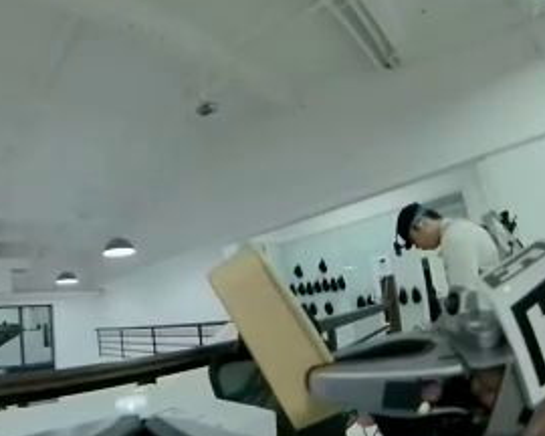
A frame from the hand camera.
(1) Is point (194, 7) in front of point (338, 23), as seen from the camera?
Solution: Yes
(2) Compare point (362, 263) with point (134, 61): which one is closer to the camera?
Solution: Point (134, 61) is closer to the camera.
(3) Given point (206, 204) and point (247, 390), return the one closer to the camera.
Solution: I'd say point (247, 390).
